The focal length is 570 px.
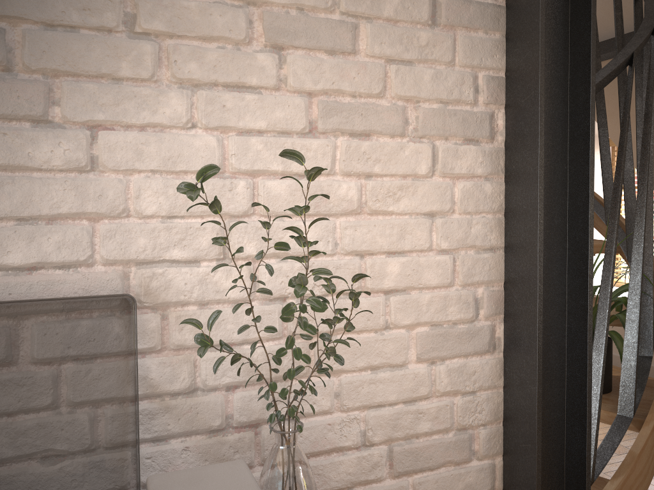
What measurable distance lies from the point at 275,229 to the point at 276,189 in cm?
7

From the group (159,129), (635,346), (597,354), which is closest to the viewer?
(159,129)

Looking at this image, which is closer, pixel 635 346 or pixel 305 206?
pixel 305 206

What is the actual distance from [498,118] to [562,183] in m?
0.19

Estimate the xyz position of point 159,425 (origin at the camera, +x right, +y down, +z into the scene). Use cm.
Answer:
(-27, 33, 91)

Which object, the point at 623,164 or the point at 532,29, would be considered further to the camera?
the point at 623,164

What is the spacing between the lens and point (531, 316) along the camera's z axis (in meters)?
1.08

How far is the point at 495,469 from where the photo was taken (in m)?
1.16

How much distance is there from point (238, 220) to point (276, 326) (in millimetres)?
194

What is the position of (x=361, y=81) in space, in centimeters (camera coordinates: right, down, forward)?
(6, -25, 102)

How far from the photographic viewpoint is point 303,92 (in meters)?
0.98

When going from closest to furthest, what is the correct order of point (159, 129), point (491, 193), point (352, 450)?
1. point (159, 129)
2. point (352, 450)
3. point (491, 193)

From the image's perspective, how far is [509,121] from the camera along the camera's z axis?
3.70 feet

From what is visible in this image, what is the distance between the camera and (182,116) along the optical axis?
90cm

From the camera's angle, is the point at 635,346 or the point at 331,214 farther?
the point at 635,346

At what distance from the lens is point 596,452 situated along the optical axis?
5.14 feet

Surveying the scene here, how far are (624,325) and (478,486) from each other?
0.83 m

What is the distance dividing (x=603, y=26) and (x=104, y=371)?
3.30 meters

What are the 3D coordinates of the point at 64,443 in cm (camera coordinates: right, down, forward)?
(-38, 33, 83)

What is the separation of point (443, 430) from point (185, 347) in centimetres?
54

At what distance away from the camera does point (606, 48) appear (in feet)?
10.7

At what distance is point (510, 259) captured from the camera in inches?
44.5

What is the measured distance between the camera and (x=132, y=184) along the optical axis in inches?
34.7
